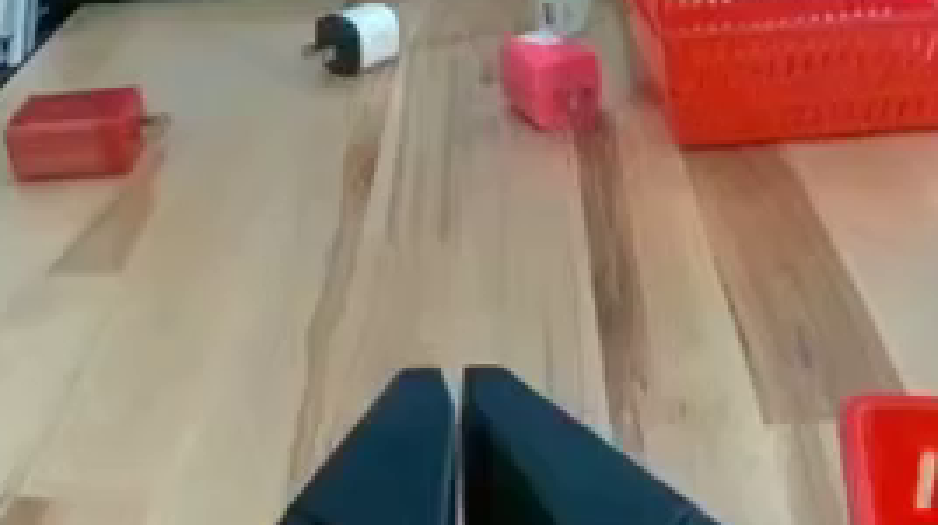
Since the red plug adapter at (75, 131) won't move, the basket at (838, 36) must go to the left in the image to meet it.
The vertical direction in the picture that takes the red plug adapter to the basket at (838, 36) is up.
